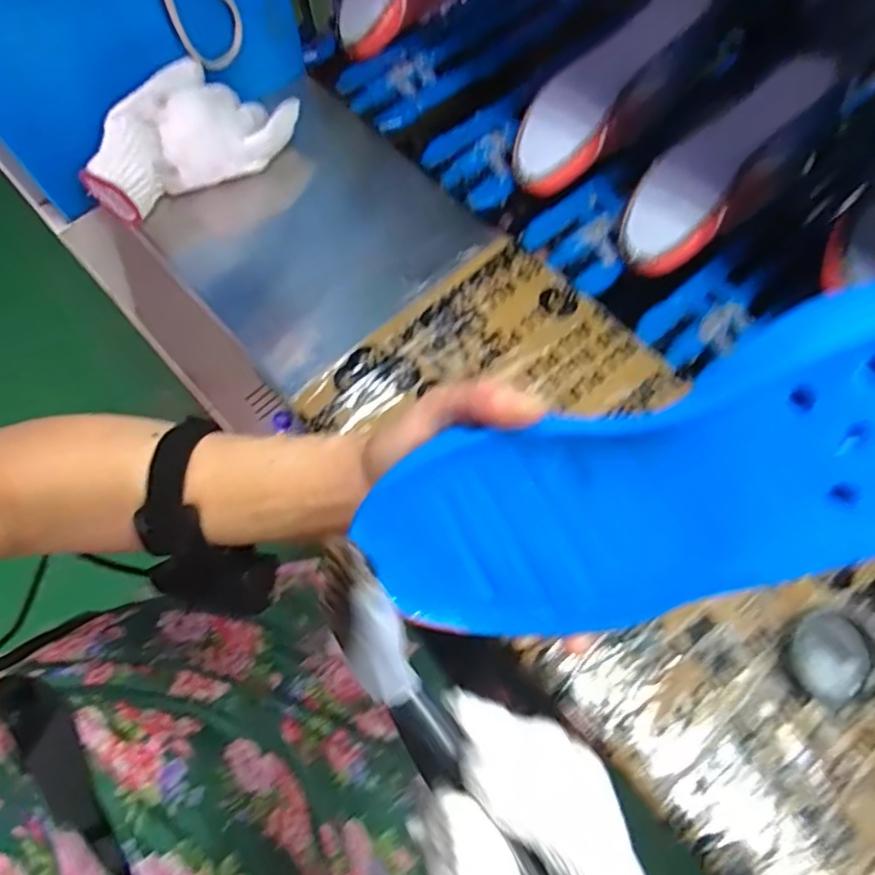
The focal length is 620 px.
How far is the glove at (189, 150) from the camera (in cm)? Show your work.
Opposite edges: (84, 187), (297, 98)
Real span ≈ 20.4 cm
Span in the image = √((297 - 84)² + (187 - 98)²) = 231 px
Depth = focal length · real span / span in the image = 620 · 20.4 / 231 = 54.8 cm
